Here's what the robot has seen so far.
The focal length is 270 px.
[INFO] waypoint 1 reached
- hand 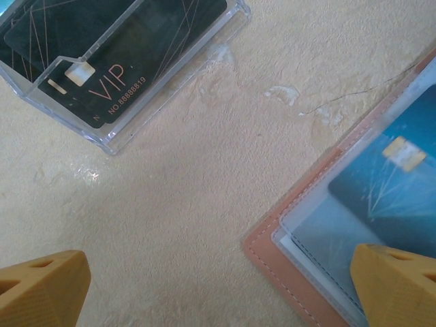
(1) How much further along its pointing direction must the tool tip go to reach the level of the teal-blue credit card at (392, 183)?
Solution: Roughly 12 mm.
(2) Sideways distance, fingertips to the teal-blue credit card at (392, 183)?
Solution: 62 mm right.
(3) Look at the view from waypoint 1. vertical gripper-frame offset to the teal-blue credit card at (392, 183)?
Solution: 24 mm up.
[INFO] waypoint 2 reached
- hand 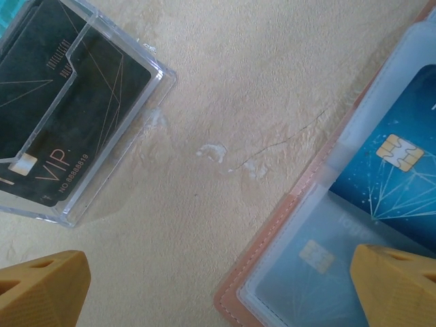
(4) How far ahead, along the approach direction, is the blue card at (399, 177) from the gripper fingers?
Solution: Roughly 8 mm.
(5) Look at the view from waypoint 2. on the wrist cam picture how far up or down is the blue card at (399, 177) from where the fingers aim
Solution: 29 mm up.
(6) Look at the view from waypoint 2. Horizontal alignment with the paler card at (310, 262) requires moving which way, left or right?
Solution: Right.
